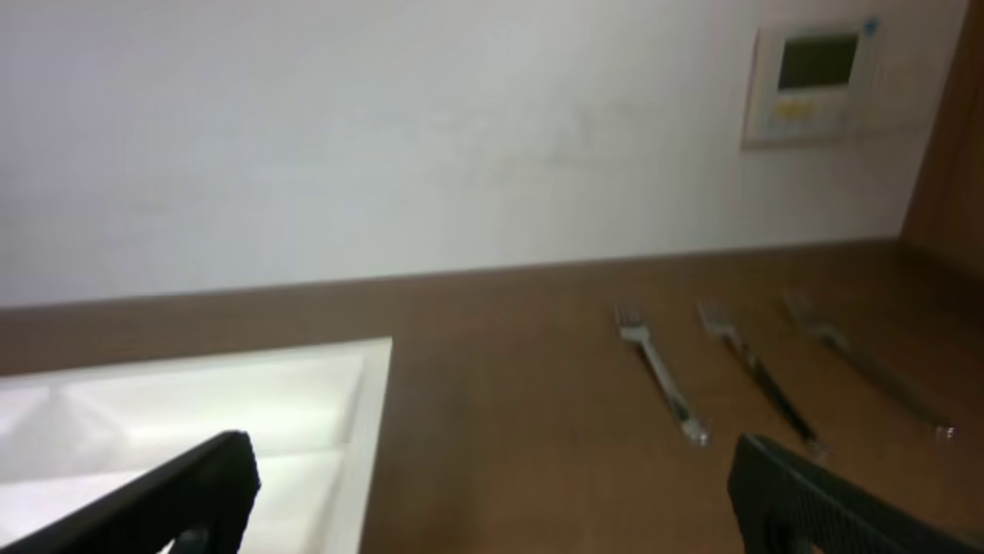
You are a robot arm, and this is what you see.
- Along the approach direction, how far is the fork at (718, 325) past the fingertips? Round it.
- 35 cm more.
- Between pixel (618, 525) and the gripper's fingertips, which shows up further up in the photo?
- In the photo, the gripper's fingertips appear further up.
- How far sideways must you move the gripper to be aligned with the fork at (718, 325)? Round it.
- 22 cm right.
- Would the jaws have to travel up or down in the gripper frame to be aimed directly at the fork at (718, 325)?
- Move down.
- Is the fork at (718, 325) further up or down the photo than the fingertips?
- In the photo, the fork at (718, 325) appears further up.
